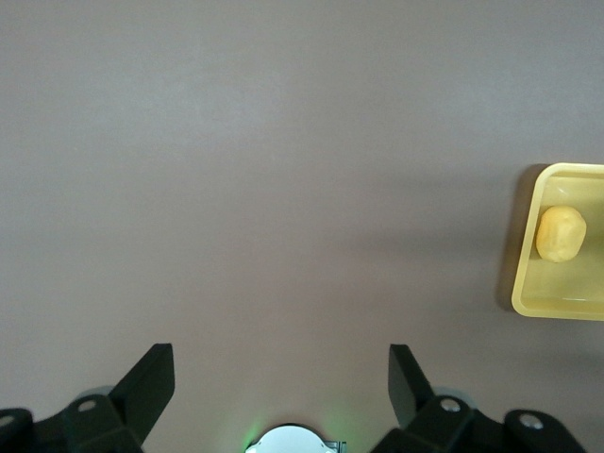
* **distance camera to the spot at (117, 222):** 63.1 centimetres
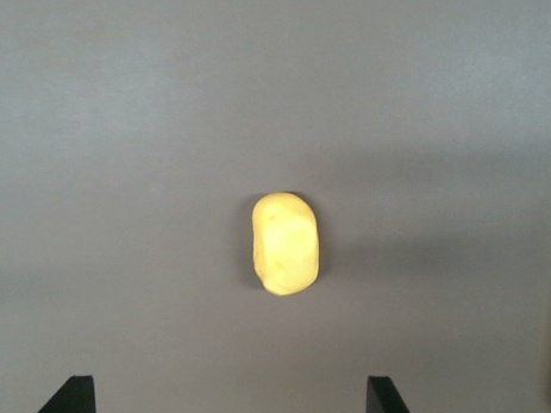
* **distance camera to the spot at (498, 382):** 45.7 centimetres
